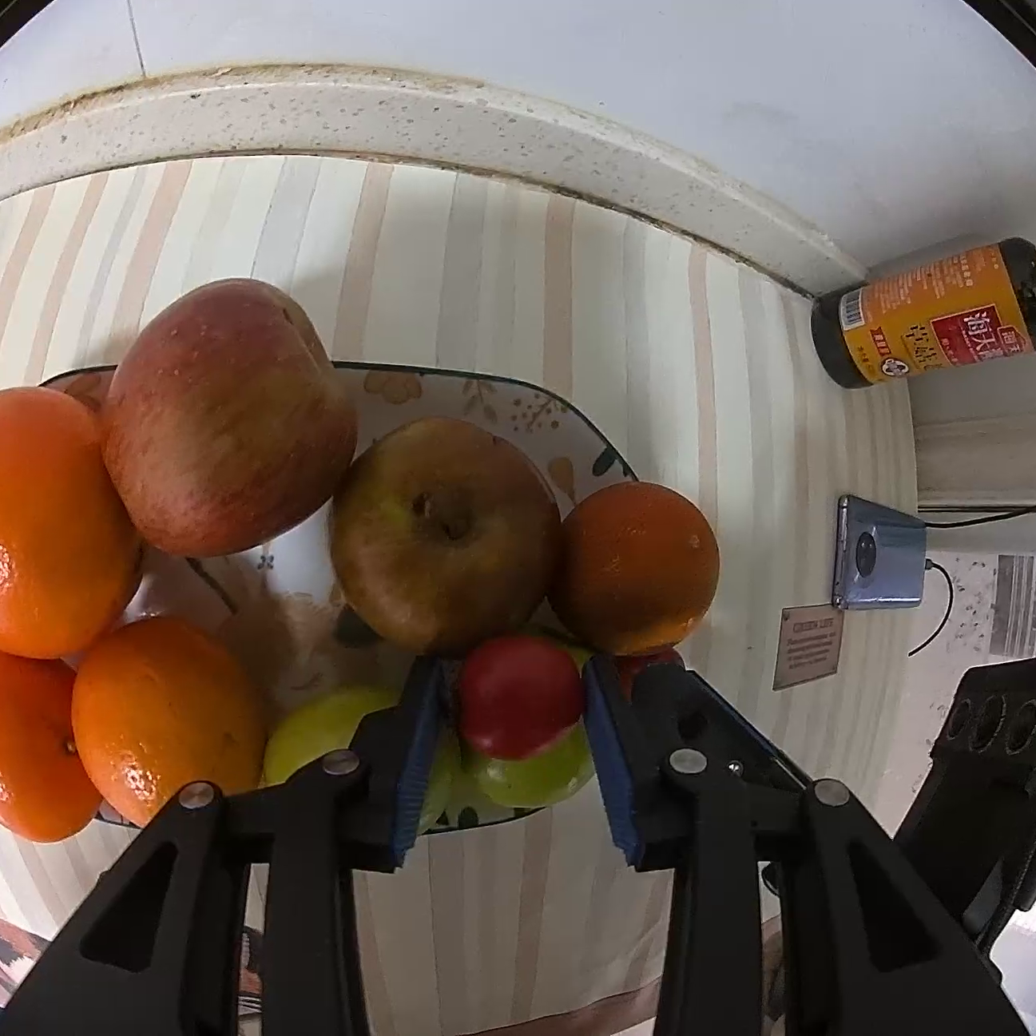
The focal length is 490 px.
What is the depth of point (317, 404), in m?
0.094
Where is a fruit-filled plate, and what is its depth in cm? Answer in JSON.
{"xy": [271, 601], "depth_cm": 15.2}
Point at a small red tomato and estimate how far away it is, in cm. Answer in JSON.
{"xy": [520, 684], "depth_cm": 10.8}
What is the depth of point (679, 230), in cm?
21.6
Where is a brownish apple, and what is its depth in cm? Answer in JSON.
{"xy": [445, 525], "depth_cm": 11.6}
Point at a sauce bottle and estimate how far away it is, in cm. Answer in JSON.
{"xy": [879, 327], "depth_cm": 20.6}
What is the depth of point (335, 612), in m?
0.159
